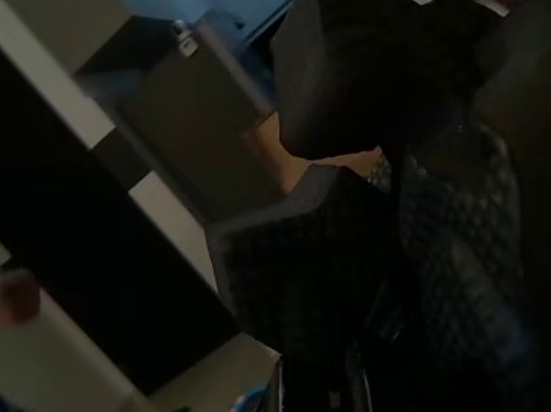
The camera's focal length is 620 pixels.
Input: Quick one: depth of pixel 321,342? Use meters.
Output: 0.091 meters
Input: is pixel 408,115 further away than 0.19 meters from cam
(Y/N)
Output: N
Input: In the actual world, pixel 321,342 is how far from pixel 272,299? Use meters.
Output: 0.010 meters
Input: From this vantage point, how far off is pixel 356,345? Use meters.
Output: 0.086 meters
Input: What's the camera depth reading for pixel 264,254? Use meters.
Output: 0.088 meters
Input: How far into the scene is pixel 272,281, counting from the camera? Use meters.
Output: 0.090 meters
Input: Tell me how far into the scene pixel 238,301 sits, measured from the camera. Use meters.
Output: 0.091 meters
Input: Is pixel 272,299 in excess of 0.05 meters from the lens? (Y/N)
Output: Y
